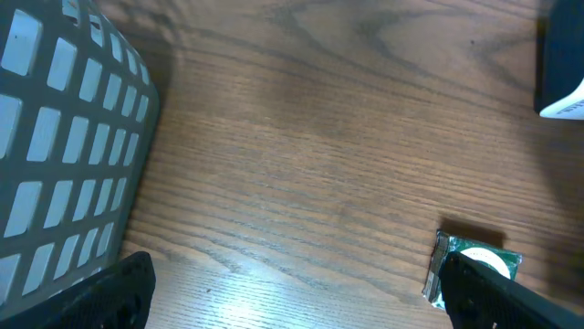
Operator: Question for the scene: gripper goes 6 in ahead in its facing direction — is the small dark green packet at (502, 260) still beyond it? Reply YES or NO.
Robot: NO.
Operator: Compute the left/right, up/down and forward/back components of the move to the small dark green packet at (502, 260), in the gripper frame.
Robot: Right: 6.9 in; down: 4.3 in; forward: 4.6 in.
